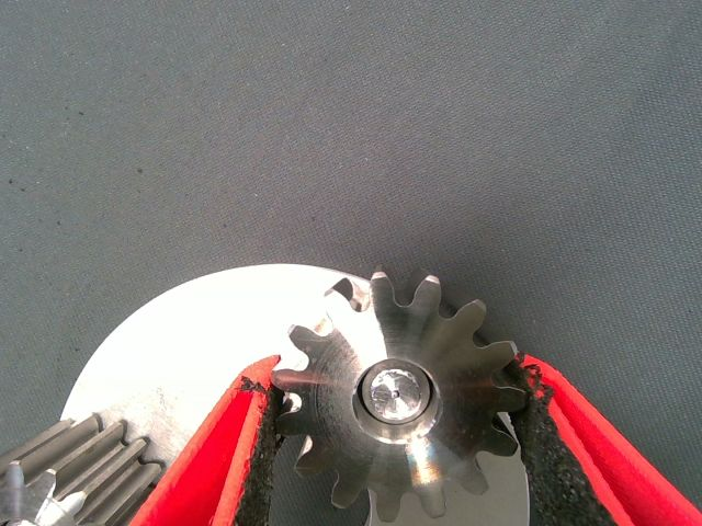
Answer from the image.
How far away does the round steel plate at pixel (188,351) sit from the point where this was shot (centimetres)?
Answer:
11.9 cm
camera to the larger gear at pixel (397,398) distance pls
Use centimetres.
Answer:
7.8 cm
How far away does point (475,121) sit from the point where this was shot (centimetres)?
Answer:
11.8 cm
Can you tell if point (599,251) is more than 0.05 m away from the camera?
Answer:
Yes
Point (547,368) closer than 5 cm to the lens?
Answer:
No
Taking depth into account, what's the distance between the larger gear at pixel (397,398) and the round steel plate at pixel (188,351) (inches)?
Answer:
2.7 in
